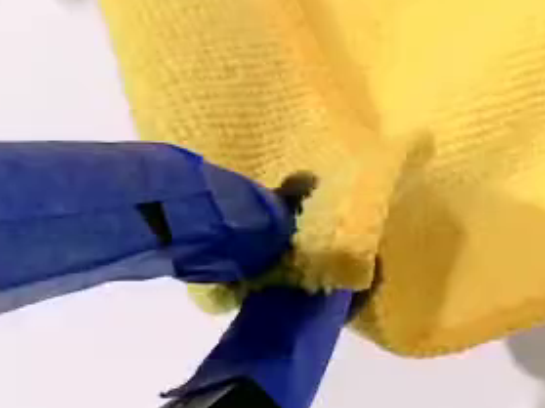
Question: How distant is point x=422, y=346 from point x=473, y=170? Report lengths in millimetres. Reply in plain English.
Answer: My estimate is 33 mm.

Question: Point x=475, y=260: less than 100 mm from camera?
Answer: no

Question: What's the camera's distance to point x=430, y=178? Report lengths in millimetres. Reply in plain English.
Answer: That's 160 mm.

